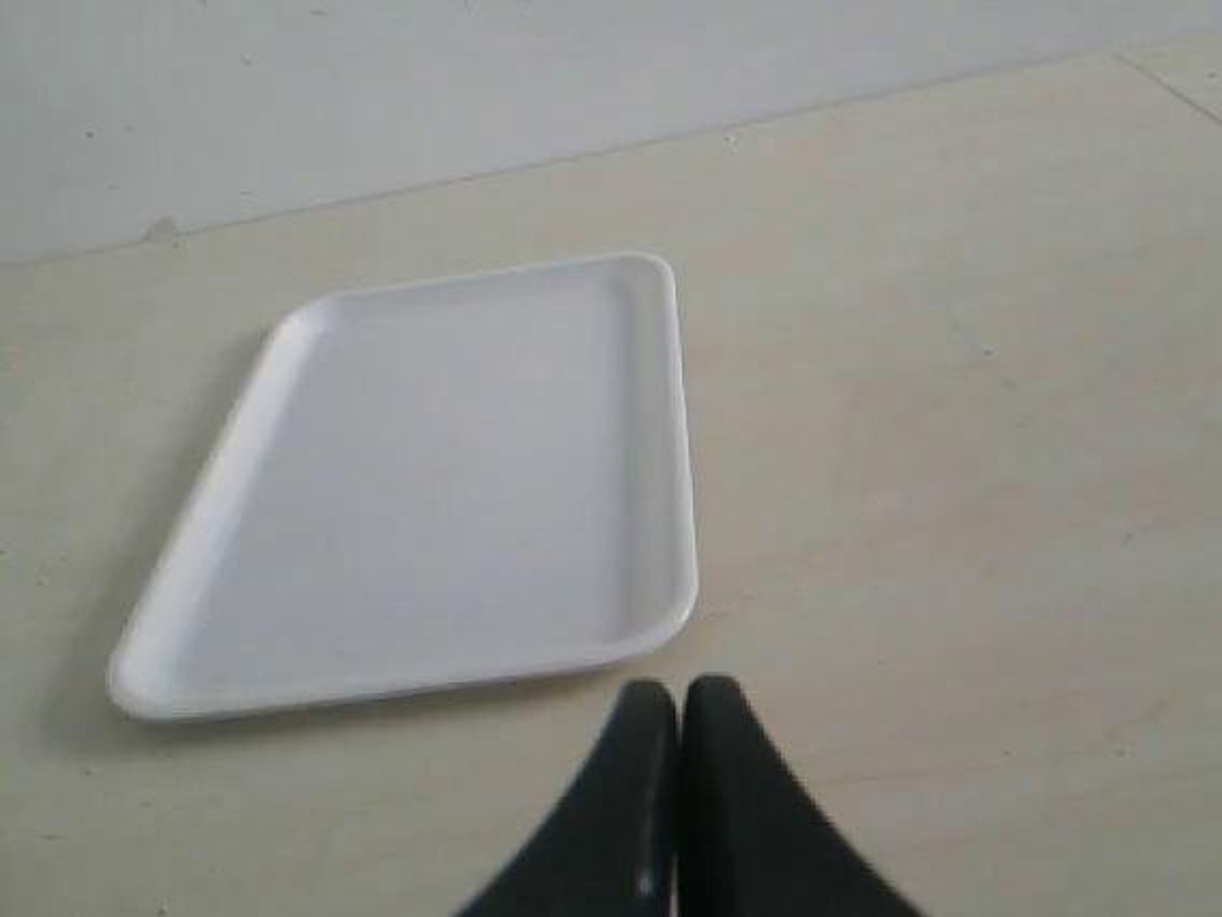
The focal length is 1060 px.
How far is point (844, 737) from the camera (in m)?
0.30
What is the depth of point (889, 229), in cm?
52.8
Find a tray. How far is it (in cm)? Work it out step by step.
Pixel: (442, 500)
Endpoints: (181, 517), (687, 451)
Apparent size = √((687 − 181)² + (517 − 451)²) = 510 px
True size ≈ 19.4 cm
Depth = focal length × true size / apparent size = 1060 × 19.4 / 510 = 40.3 cm
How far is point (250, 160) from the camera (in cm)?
62.1
